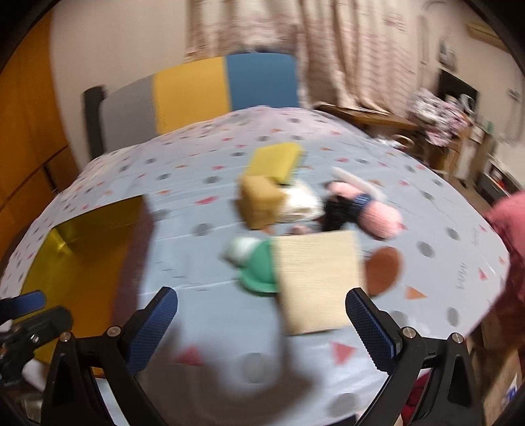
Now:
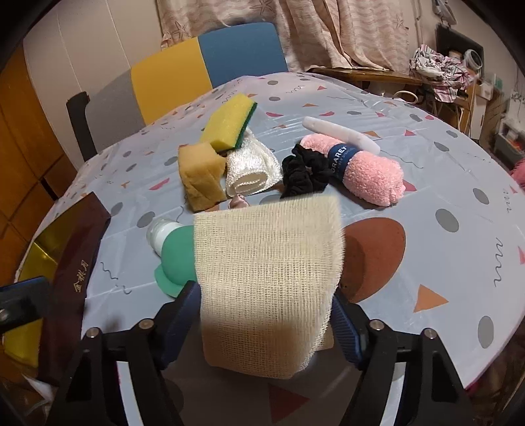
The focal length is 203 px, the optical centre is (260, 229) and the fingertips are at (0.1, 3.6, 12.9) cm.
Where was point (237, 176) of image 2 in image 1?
[290, 207]
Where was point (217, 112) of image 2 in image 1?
[264, 150]
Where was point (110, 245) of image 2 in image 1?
[165, 248]
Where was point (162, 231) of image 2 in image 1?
[249, 244]
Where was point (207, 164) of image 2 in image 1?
[274, 197]
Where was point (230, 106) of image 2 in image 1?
[281, 150]
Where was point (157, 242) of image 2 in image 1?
[242, 252]
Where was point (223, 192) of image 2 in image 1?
[276, 217]
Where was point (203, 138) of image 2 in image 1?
[255, 170]
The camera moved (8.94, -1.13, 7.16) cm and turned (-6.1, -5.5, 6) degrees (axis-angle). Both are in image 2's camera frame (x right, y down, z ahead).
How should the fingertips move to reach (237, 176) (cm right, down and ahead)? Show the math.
In image 1: (290, 207)
Lens distortion: small
Corrected for the turn = (290, 207) rotated by (6.1, 5.5, -6) degrees = (307, 180)
Shift in x = 307 - 237 = 70 px
Pixels from centre = 307 - 260 = 47 px
Depth = (focal length * move right - pixels from centre * move ahead) / shift = (203 * 8.94 - 47 * 7.16) / 70 = (1814.82 - 336.52) / 70 = 1478.3 / 70 = 21.1 cm
Right of the camera ≈ -2.5 cm
Down from the camera ≈ -5.6 cm
From the fingertips = (right, down, depth) - fingertips = (-2.5, -5.6, 21.1) - (0.1, 3.6, 12.9) = (-2.6, -9.2, 8.2) cm
Between the fingers? no
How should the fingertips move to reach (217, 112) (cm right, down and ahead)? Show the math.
In image 1: (264, 150)
Lens distortion: too large to triangulate
Depth ≈ 25.2 cm
Right of the camera ≈ -6.3 cm
Down from the camera ≈ -16.8 cm
From the fingertips = (right, down, depth) - fingertips = (-6.3, -16.8, 25.2) - (0.1, 3.6, 12.9) = (-6.4, -20.4, 12.3) cm
Between the fingers? no
